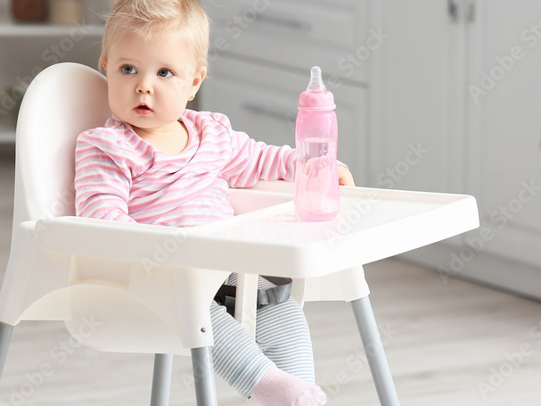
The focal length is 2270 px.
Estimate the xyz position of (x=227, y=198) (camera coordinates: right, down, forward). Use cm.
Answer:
(-5, -1, 271)

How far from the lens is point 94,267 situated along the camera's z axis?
2.44 m

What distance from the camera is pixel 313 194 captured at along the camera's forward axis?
2.42 m

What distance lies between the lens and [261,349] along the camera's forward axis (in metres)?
2.57

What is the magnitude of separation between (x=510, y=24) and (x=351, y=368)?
1.07 metres

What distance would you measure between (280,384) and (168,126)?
439mm

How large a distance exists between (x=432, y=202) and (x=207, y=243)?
0.40 metres

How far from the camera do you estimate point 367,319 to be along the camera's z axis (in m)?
2.64

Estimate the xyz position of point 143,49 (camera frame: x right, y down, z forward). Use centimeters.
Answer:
(-14, -17, 249)

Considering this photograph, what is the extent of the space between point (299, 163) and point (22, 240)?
0.31 metres

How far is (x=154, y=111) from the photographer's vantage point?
2543 mm

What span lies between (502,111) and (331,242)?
3.09 meters

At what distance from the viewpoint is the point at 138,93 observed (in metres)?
2.53

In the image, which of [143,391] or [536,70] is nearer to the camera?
[143,391]

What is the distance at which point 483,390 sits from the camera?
13.8ft

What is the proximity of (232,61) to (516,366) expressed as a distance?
101 inches

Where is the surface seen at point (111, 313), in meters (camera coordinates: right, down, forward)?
(-0.17, 0.12, 2.50)

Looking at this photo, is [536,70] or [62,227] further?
[536,70]

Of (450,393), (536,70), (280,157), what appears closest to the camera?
(280,157)

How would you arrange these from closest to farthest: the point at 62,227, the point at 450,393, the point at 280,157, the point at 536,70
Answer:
the point at 62,227, the point at 280,157, the point at 450,393, the point at 536,70

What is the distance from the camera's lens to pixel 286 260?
2.13 metres

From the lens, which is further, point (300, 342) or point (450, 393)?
point (450, 393)

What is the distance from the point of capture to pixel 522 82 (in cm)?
508
